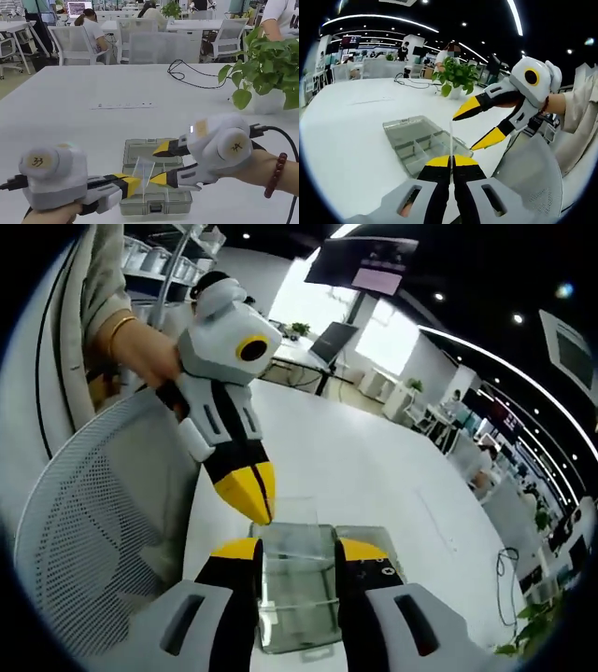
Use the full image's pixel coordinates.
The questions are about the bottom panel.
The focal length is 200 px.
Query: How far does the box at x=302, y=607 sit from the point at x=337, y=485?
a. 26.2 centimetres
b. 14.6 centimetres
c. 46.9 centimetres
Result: a
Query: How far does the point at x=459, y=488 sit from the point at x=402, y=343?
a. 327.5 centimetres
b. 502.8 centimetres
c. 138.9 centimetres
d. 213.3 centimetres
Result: b
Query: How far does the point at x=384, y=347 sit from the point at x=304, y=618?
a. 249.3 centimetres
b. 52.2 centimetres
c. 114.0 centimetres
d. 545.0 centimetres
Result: d
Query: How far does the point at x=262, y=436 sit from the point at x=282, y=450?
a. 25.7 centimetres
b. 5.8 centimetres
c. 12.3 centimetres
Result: a
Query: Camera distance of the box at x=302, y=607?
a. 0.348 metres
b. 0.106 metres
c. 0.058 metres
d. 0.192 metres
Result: d
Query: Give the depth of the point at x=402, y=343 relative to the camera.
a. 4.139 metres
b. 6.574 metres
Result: a
